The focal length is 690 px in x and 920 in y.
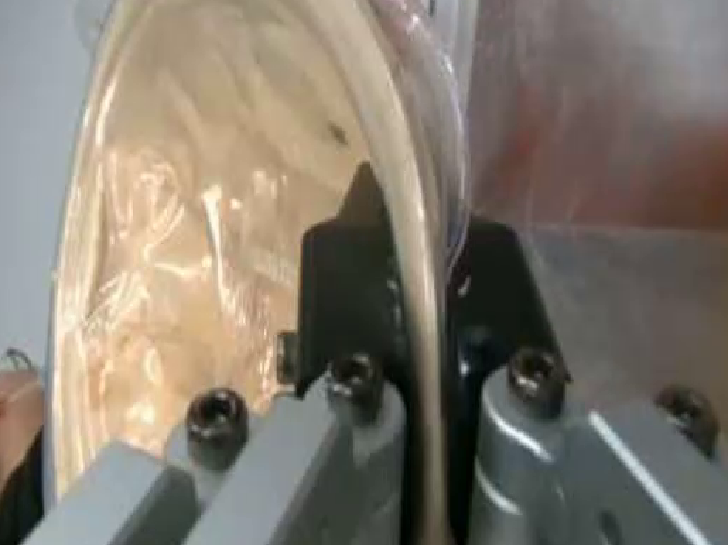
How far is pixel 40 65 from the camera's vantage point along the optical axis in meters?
3.54

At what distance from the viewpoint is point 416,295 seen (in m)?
0.12

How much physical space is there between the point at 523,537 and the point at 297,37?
9.0 centimetres

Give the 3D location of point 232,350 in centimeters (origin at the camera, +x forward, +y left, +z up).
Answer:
(18.0, 3.5, -1.5)

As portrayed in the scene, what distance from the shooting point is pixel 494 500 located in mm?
102

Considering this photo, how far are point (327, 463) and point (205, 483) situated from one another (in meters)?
0.02

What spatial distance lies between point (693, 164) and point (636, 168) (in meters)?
0.03

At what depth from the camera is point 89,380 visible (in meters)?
0.19

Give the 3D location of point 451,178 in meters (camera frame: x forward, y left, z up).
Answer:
(0.126, -0.016, 0.013)

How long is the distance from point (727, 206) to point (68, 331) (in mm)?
343

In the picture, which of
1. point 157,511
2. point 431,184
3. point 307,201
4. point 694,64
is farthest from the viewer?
point 694,64

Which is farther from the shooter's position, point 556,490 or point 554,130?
point 554,130

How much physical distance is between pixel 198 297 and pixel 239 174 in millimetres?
28

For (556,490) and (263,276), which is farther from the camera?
(263,276)

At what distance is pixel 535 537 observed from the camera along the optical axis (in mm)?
101

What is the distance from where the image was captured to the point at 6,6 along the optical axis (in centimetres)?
372.0

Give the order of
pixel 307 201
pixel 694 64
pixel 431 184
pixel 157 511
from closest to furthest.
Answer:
pixel 157 511
pixel 431 184
pixel 307 201
pixel 694 64

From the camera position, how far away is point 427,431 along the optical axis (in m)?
0.11

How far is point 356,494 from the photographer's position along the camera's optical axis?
3.85 inches

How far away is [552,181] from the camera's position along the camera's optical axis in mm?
369

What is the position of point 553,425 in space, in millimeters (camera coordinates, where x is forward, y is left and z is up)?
(99, -26, -16)

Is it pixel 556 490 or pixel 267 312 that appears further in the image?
pixel 267 312
